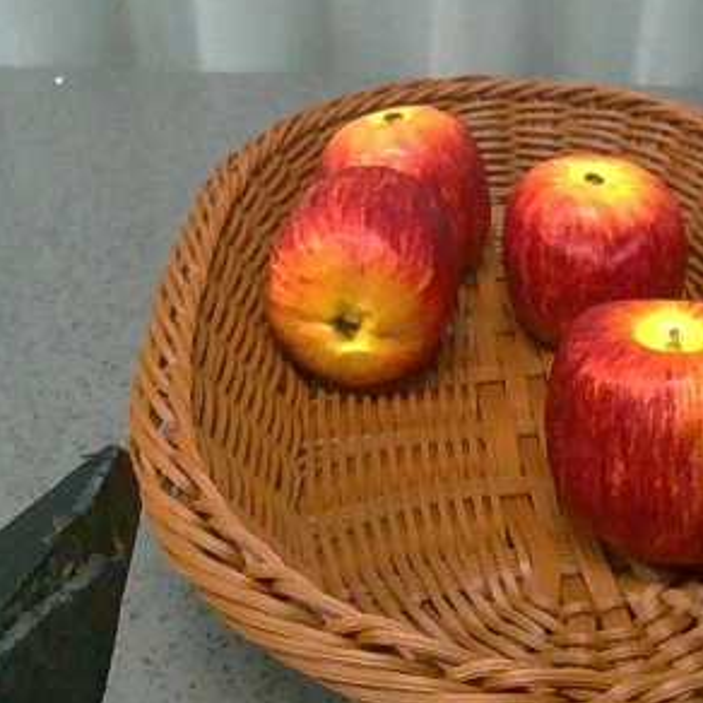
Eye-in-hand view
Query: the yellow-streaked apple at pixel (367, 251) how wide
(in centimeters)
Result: 6.3
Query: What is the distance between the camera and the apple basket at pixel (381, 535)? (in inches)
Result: 11.0
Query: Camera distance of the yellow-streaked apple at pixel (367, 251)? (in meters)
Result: 0.307
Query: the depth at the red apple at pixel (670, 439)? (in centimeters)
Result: 23.7
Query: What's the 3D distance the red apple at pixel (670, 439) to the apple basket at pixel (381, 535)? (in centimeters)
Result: 9.2
